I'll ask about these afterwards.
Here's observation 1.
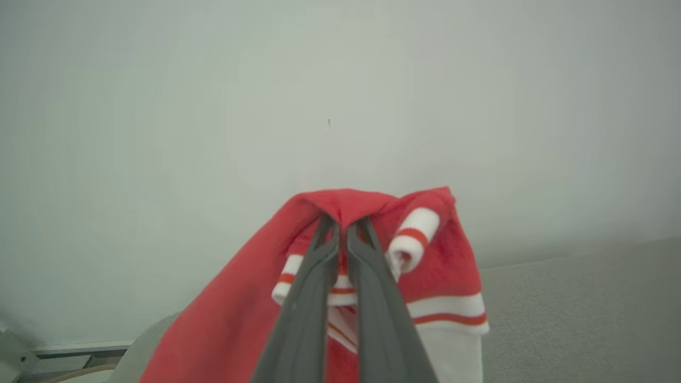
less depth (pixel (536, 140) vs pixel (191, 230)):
pixel (536, 140)
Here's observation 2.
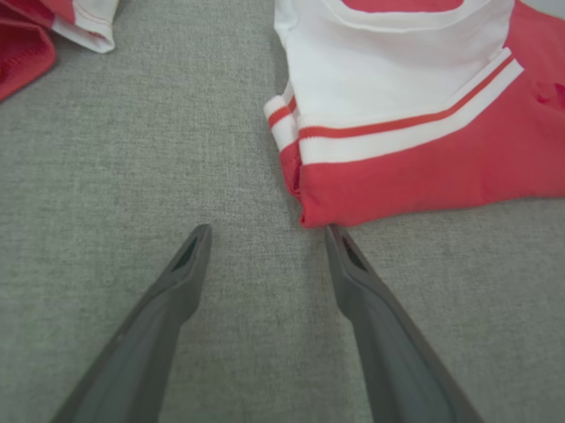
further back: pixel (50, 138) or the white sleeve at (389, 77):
the white sleeve at (389, 77)
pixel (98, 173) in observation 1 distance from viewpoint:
440 mm
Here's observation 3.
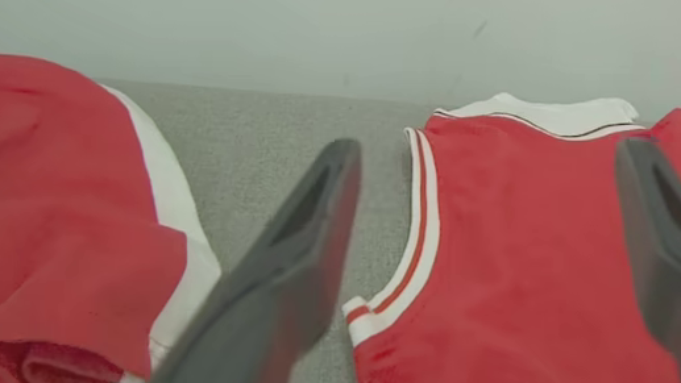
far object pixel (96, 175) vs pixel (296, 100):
pixel (296, 100)
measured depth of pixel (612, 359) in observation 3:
251 mm
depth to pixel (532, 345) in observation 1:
293 mm
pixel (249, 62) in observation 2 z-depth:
133 mm
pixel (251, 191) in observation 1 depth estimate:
461 mm
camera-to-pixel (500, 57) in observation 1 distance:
363 mm
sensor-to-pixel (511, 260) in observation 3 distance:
291 mm
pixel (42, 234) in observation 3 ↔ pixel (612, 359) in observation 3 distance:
217 mm
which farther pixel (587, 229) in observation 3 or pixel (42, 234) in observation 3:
pixel (587, 229) in observation 3
